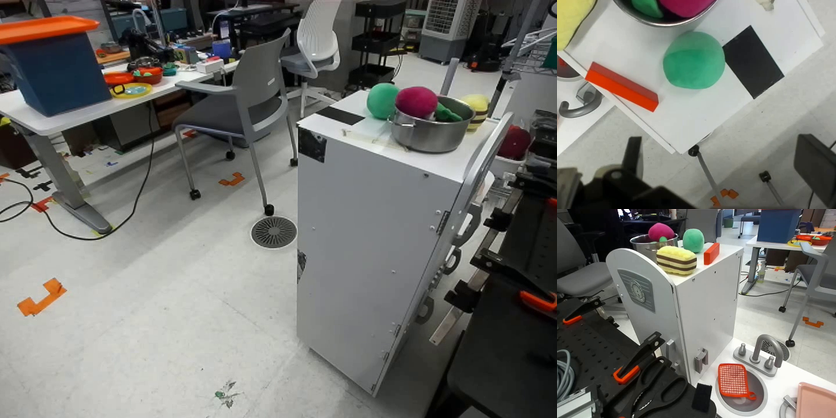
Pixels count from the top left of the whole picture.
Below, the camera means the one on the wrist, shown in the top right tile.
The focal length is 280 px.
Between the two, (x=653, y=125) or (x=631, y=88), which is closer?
(x=631, y=88)

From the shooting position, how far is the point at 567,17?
262mm

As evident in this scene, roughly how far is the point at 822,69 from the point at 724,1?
41.40 inches

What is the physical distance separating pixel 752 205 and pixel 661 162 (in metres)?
0.563

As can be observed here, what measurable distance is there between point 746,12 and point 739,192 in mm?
1272

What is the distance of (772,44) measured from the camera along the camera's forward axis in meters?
0.355

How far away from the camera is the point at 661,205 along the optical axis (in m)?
0.087

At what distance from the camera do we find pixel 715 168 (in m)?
1.373

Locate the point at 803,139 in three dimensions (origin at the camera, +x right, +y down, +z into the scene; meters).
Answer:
(0.057, 0.019, 0.159)

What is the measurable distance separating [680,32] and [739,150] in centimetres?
108.6

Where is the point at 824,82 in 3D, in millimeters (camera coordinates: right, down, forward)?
(549, -93, 1281)

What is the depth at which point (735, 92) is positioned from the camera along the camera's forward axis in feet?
1.232

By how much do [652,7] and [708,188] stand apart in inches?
50.80

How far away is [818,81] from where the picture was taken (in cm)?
127.2

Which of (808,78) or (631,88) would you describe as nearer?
(631,88)

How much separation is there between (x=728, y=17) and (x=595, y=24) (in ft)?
0.501

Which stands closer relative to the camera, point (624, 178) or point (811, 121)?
point (624, 178)

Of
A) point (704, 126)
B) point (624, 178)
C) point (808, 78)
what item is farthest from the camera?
point (808, 78)

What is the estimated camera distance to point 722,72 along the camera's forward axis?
1.016 feet

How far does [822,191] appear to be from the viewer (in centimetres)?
13.9

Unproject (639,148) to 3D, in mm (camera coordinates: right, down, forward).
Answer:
(-28, 22, 137)

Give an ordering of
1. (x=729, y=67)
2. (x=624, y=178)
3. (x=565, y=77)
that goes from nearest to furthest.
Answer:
(x=624, y=178)
(x=729, y=67)
(x=565, y=77)

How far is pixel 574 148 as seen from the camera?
129.8 centimetres
